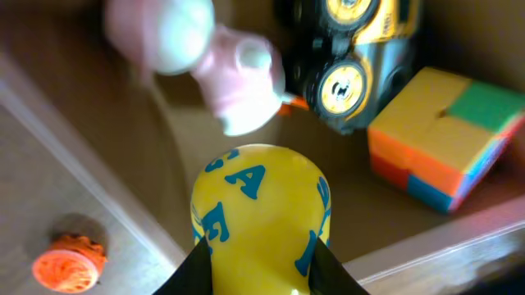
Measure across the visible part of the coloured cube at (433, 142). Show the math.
Physical size ≈ 6.8 cm
Endpoints: (403, 188), (473, 81)
Apparent size = √((473 - 403)² + (188 - 81)²) = 128 px
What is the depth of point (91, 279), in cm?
24.1
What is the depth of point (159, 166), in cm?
17.3
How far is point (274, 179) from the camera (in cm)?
8.5
